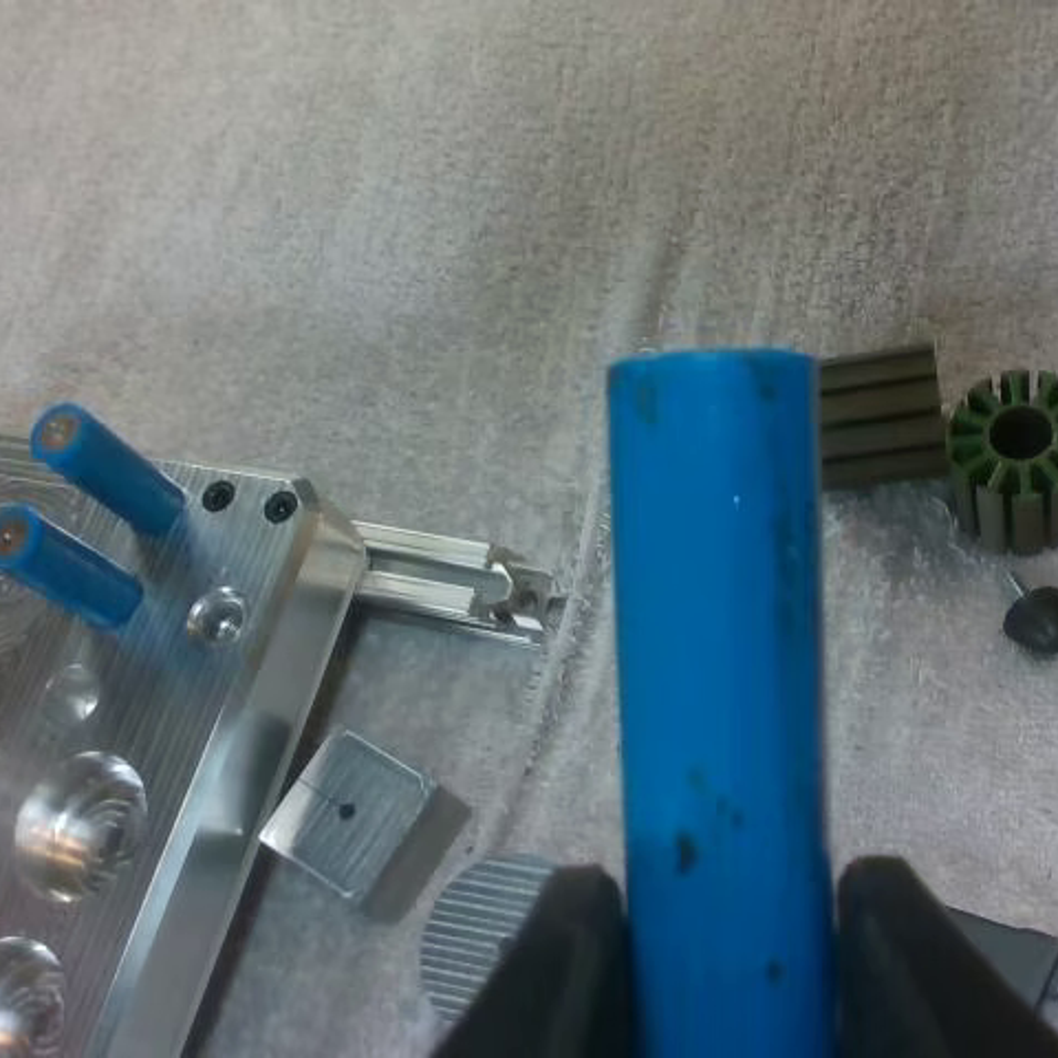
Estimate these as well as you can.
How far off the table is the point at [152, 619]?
58 mm.
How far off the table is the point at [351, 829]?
29 mm.
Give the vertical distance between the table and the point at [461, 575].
19 mm.
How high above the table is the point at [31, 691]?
58 mm.
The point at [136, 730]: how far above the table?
57 mm.
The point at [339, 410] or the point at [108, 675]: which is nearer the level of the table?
The point at [339, 410].
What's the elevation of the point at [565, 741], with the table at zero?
0 mm.
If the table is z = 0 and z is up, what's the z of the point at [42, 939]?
57 mm.
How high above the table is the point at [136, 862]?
56 mm.
